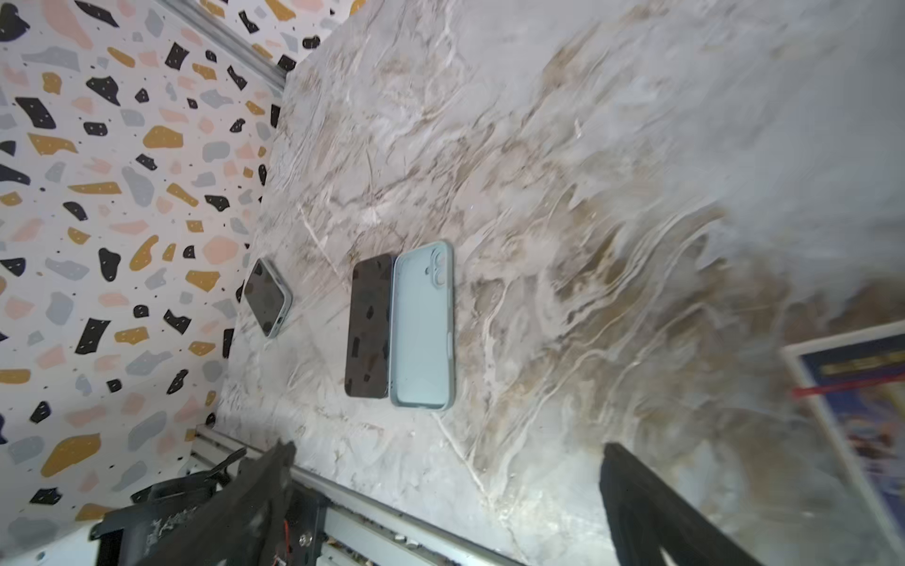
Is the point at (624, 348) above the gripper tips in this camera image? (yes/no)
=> Yes.
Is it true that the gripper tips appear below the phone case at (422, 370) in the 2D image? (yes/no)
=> Yes.
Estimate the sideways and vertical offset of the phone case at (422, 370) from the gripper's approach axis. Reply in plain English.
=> To line the gripper up with the phone case at (422, 370) in its own frame, it should move 0.020m left and 0.124m down.
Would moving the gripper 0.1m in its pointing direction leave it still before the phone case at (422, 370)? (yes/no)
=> Yes.
